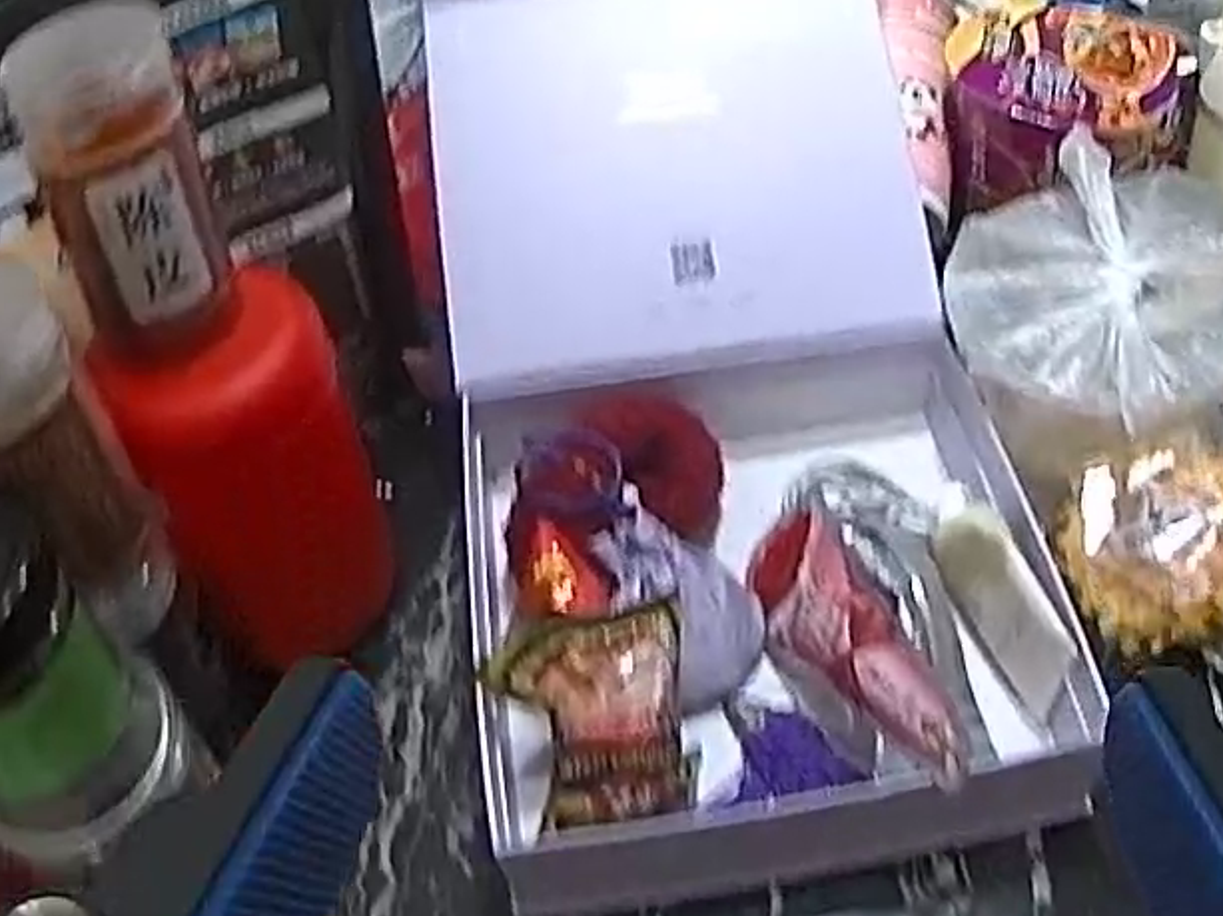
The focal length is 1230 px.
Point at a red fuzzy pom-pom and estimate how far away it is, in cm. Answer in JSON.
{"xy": [673, 465], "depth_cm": 51.5}
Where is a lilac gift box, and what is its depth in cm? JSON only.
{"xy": [673, 168], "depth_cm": 55.7}
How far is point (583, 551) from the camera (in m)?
0.48
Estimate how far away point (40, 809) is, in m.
0.32
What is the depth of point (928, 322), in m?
0.55
